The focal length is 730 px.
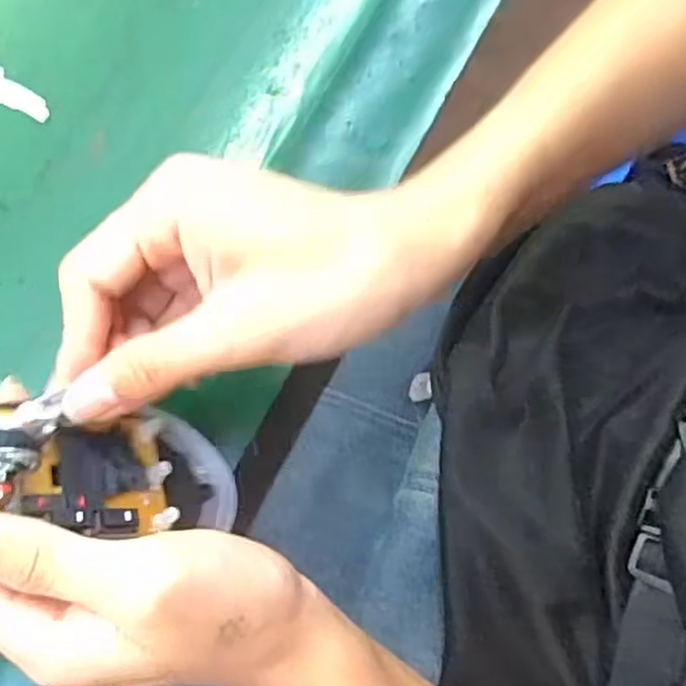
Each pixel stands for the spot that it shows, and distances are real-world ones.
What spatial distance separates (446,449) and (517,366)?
5.2cm

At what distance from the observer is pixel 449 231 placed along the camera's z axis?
0.25m

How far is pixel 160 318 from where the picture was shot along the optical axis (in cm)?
26.7

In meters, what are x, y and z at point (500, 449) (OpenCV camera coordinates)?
(0.064, 0.049, 0.334)

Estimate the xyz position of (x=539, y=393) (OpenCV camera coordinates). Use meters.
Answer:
(0.082, 0.025, 0.350)

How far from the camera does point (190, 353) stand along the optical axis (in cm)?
22.0

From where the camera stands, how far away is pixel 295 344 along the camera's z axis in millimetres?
226

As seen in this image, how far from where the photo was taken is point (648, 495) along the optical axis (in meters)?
0.32

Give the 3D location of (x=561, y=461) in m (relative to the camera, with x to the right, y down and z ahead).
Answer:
(0.088, 0.053, 0.332)

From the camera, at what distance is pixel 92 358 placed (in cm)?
22.6

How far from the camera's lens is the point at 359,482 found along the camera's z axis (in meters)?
0.39

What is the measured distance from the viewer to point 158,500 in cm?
24.5

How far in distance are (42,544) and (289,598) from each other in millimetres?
74

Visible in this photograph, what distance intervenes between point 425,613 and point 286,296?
182 mm

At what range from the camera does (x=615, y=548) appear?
1.057 feet

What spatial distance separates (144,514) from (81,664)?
0.205ft
